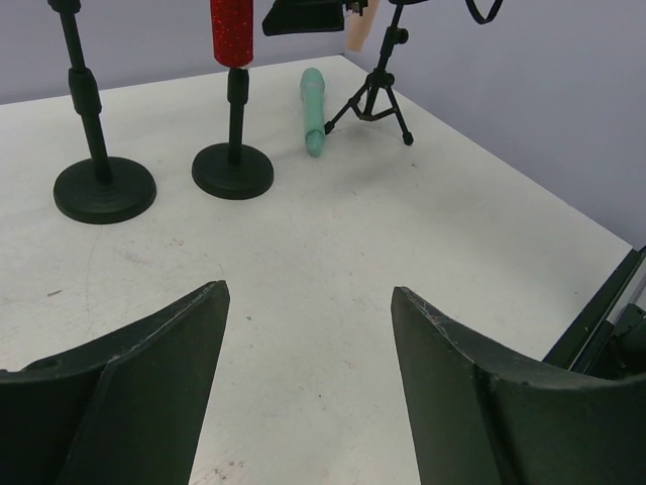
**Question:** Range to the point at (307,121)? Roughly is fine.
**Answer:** The camera is 63 cm from the point at (307,121).

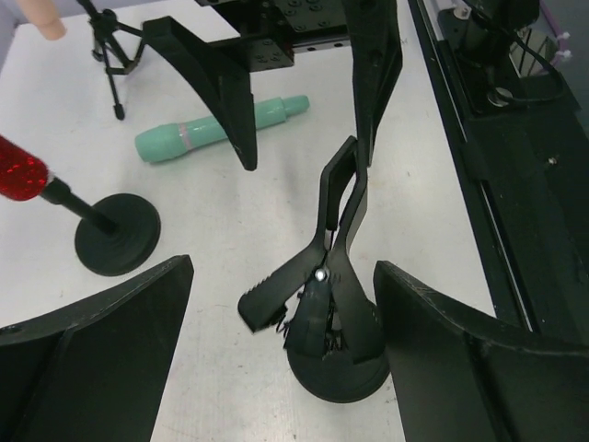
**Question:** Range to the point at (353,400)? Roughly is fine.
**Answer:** The camera is 35 cm from the point at (353,400).

